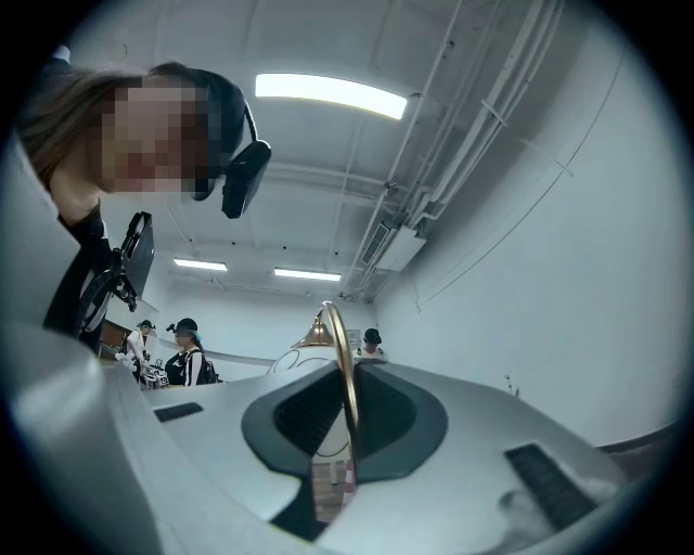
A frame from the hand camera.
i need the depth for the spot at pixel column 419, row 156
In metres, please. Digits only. 1.76
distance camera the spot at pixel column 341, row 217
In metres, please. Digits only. 2.61
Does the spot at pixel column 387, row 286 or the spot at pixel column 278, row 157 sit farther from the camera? spot at pixel column 387, row 286
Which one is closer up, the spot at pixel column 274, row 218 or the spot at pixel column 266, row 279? spot at pixel column 274, row 218
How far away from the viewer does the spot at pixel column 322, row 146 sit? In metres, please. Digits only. 1.75
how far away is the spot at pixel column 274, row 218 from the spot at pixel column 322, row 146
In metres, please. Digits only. 1.36
